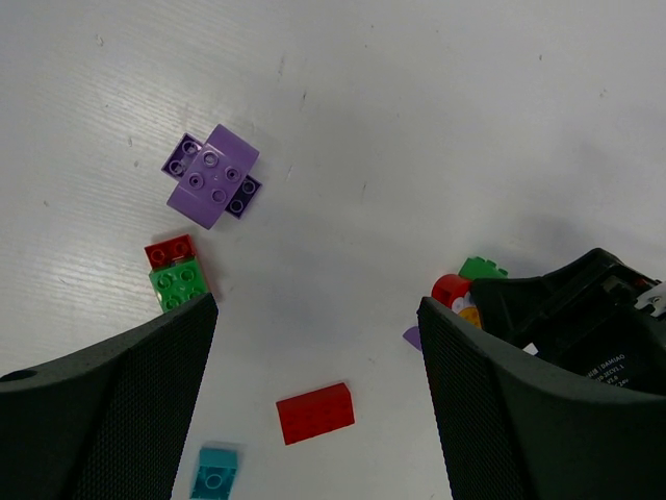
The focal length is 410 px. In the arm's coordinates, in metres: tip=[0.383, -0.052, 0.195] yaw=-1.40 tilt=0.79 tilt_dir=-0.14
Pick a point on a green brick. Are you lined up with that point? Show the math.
Green brick: at (179, 283)
Going straight down, the gripper lands at: (258, 242)
Gap right in the image: about -0.058 m
Gap up in the image: about -0.024 m
Image right, in the arm's axes = (cos(yaw), sin(yaw)) = (cos(-1.40), sin(-1.40)) = (0.170, -0.985)
Image up, in the arm's axes = (-sin(yaw), cos(yaw)) = (0.985, 0.170)
Move = gap right * image right + gap up * image up = -0.058 * (0.170, -0.985) + (-0.024) * (0.985, 0.170) = (-0.034, 0.053) m
New position = tip + move = (0.383, -0.052) + (-0.034, 0.053) = (0.349, 0.001) m
Length of the move = sqrt((-0.034)^2 + 0.053^2) = 0.063 m
Lined up (within 0.02 m)? 0.063 >= 0.02, so no
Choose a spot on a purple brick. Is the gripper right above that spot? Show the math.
Purple brick: at (251, 186)
Going straight down, the gripper lands at: (258, 242)
Gap right in the image: about -0.007 m
Gap up in the image: about 0.044 m
Image right, in the arm's axes = (cos(yaw), sin(yaw)) = (cos(-1.40), sin(-1.40)) = (0.170, -0.985)
Image up, in the arm's axes = (-sin(yaw), cos(yaw)) = (0.985, 0.170)
Move = gap right * image right + gap up * image up = -0.007 * (0.170, -0.985) + 0.044 * (0.985, 0.170) = (0.042, 0.014) m
New position = tip + move = (0.383, -0.052) + (0.042, 0.014) = (0.425, -0.038) m
Length of the move = sqrt(0.042^2 + 0.014^2) = 0.044 m
Lined up (within 0.02 m)? 0.044 >= 0.02, so no
